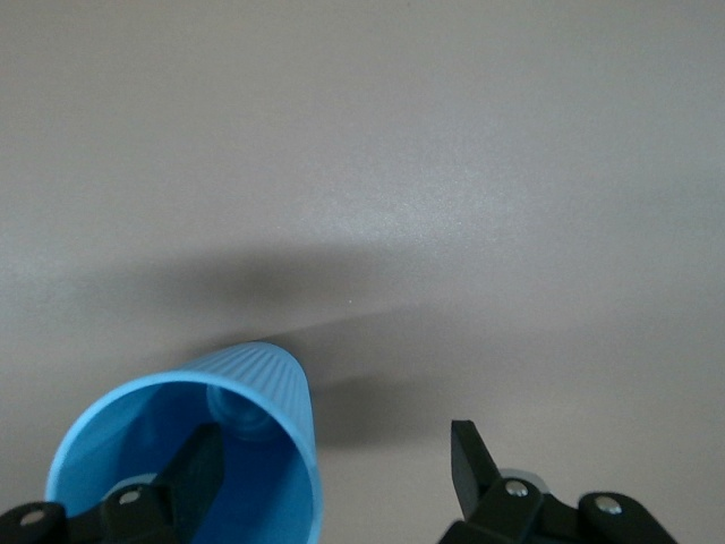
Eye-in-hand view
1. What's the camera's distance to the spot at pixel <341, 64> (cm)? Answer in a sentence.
The spot at pixel <341, 64> sits about 23.0 centimeters away.
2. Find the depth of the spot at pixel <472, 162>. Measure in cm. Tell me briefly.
23.5 centimeters, roughly.
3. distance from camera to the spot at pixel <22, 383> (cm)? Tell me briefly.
Looks like 23.5 centimeters.
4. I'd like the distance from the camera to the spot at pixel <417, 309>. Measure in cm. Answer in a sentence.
It's roughly 23.9 centimeters from the lens.
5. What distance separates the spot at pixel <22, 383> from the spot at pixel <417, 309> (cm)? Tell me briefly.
About 21.8 centimeters.
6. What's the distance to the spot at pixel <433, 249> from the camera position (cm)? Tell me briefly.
Looks like 23.7 centimeters.
